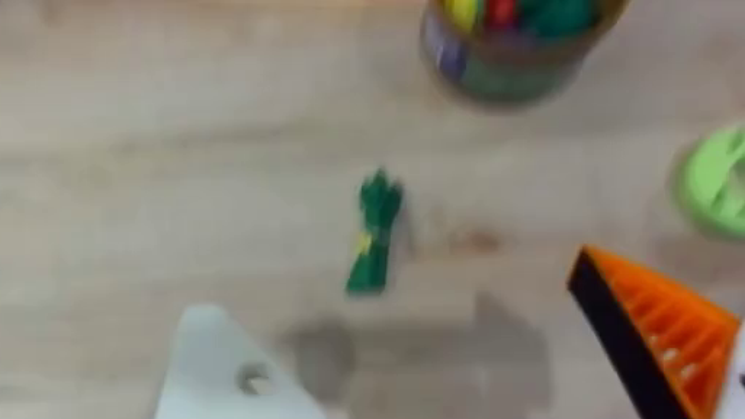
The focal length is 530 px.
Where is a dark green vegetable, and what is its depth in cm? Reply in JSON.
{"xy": [371, 251], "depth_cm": 41.7}
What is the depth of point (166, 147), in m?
0.492
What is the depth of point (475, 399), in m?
0.399
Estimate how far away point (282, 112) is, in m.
0.486
